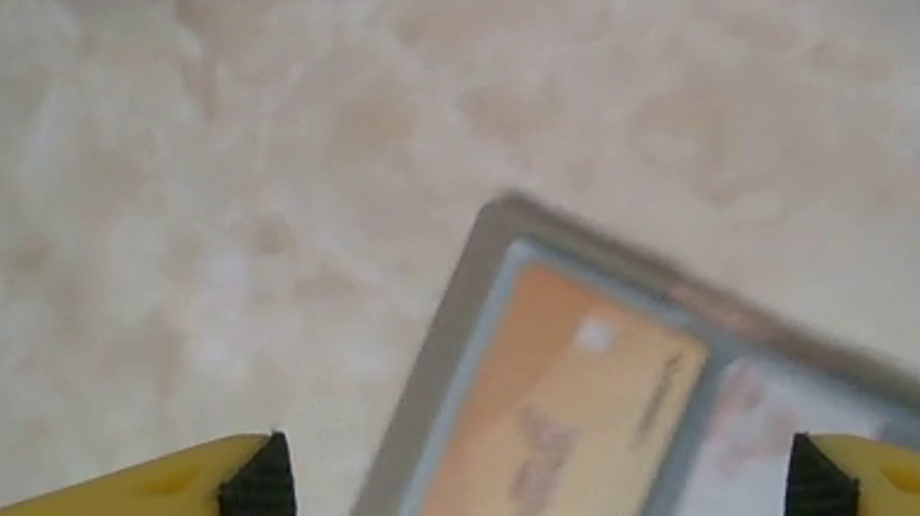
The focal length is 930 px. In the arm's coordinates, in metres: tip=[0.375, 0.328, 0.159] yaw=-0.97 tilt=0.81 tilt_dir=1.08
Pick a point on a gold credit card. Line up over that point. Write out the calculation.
Gold credit card: at (569, 413)
Where the gripper would land: (799, 411)
Offset right in the picture ≈ -0.057 m
Offset up in the picture ≈ -0.001 m
Picture right, in the arm's axes = (cos(yaw), sin(yaw)) = (cos(-0.97), sin(-0.97)) = (0.565, -0.825)
Picture up, in the arm's axes = (-sin(yaw), cos(yaw)) = (0.825, 0.565)
Move = offset right · picture right + offset up · picture up = -0.057 · (0.565, -0.825) + (-0.001) · (0.825, 0.565) = (-0.033, 0.046) m
Goal = tip + move = (0.375, 0.328) + (-0.033, 0.046) = (0.342, 0.374) m
Distance to move = √((-0.033)² + 0.046²) = 0.057 m
Lined up before moving (within 0.02 m)? 0.057 ≥ 0.02, so no
